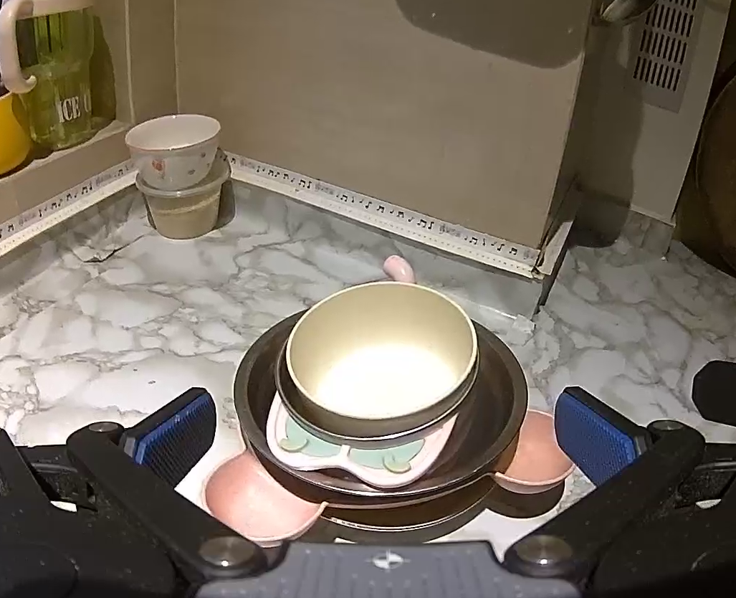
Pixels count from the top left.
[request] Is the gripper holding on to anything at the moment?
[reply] No, nothing
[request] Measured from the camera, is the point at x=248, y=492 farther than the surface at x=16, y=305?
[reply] No
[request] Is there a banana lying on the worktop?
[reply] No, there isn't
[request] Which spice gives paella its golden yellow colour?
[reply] Saffron
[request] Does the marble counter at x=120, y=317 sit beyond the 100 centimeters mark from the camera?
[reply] No
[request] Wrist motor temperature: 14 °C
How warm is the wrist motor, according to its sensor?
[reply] The wrist motor is at 14 °C.
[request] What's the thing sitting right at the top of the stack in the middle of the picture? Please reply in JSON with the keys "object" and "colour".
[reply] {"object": "bowl", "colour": "cream"}
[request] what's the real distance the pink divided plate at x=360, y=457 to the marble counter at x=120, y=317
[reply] ~33.0 centimeters
